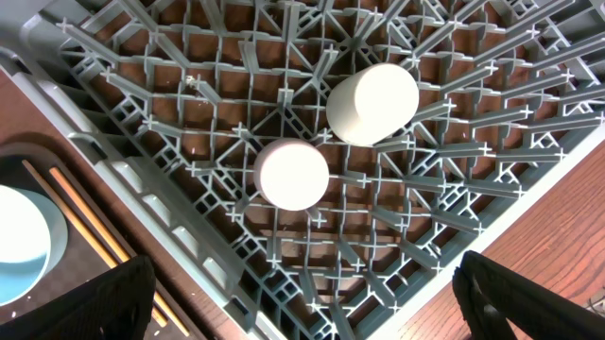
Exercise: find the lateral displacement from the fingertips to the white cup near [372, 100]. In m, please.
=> 0.060 m to the right
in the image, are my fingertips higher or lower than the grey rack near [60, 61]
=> lower
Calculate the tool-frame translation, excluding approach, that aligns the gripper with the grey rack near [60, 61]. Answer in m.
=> 0.255 m to the left, 0.041 m up
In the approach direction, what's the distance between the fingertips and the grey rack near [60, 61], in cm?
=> 26.5 cm
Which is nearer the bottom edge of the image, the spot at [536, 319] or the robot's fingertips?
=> the spot at [536, 319]
